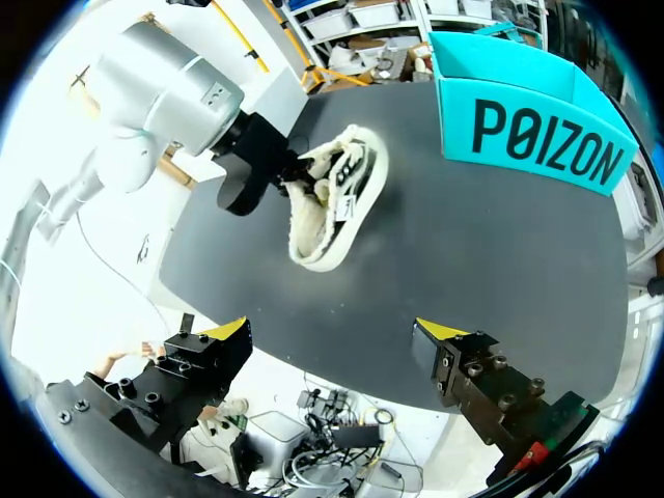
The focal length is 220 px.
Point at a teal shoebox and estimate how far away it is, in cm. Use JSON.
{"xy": [490, 90], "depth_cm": 16.5}
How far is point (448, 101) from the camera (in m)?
0.21
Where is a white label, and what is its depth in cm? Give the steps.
Location: (347, 201)
Opposite edges: (344, 220), (347, 195)
Apparent size = √((347 − 344)² + (220 − 195)²) = 25 px
Physical size ≈ 3.3 cm
Distance from the camera = focal length × physical size ÷ apparent size = 220 × 3.3 ÷ 25 = 29.0 cm
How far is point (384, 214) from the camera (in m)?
0.32
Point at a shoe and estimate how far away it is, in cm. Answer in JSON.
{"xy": [349, 166], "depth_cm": 28.0}
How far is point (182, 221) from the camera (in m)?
0.59
